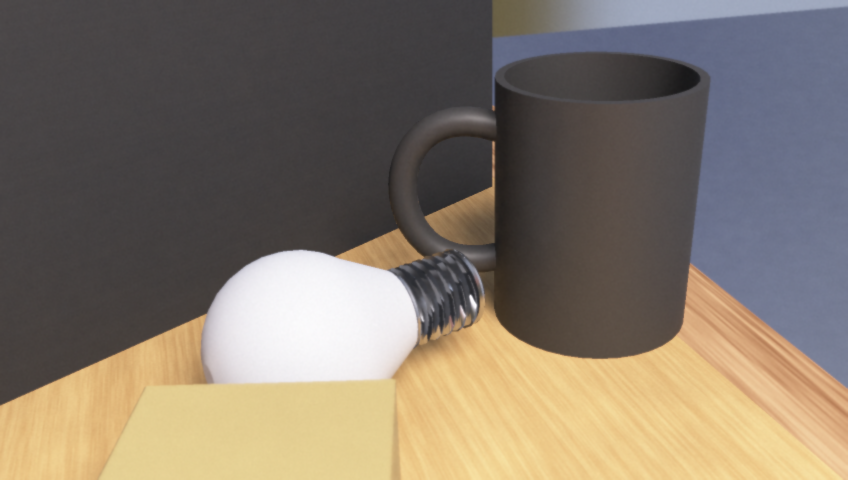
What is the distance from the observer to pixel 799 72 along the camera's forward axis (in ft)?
13.21

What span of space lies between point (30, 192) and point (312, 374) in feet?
0.36

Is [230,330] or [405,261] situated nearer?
[230,330]

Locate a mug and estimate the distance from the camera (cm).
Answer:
(579,197), 25.4 cm

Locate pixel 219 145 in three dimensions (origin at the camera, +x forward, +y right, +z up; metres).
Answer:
(0.296, -0.072, 0.033)

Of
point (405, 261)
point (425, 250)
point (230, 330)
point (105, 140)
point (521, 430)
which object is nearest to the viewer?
point (230, 330)

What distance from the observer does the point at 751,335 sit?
287mm

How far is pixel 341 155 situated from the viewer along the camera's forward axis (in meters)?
0.34

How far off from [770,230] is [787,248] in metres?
0.12

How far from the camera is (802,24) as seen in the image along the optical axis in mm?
5047

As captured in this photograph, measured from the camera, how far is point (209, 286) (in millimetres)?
310

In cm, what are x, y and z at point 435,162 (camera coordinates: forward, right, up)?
(38.4, 0.5, 3.5)

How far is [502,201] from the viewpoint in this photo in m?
0.28

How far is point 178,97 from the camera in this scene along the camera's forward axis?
28.0cm

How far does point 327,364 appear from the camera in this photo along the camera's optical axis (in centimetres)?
21.5

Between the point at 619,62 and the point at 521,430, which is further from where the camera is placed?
the point at 619,62

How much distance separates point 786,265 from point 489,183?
202.9 centimetres

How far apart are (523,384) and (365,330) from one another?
67 mm
